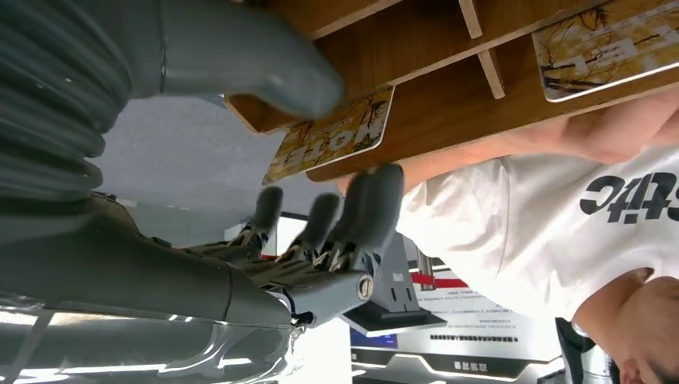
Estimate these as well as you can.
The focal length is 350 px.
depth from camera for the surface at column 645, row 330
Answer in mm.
About 487 millimeters
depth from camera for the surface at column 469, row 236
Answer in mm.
About 566 millimeters
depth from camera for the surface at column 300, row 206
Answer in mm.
About 3466 millimeters
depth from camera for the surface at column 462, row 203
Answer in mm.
About 548 millimeters
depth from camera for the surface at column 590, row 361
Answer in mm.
About 1395 millimeters
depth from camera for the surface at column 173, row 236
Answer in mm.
About 3613 millimeters
